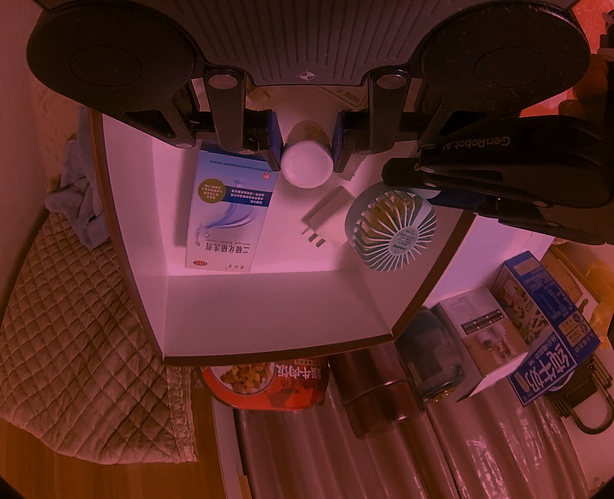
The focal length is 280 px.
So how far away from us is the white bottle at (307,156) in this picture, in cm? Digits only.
12.5

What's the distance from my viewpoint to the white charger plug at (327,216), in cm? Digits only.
28.5

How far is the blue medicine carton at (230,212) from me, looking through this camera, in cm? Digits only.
23.0

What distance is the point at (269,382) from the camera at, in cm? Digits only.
33.8

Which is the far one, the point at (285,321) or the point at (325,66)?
point at (285,321)

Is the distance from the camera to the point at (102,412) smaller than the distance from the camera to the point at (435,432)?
yes

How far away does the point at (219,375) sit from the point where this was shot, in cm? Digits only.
30.3

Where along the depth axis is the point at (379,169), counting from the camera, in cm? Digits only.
28.8

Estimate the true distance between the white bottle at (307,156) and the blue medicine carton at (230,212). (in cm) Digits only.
12.4

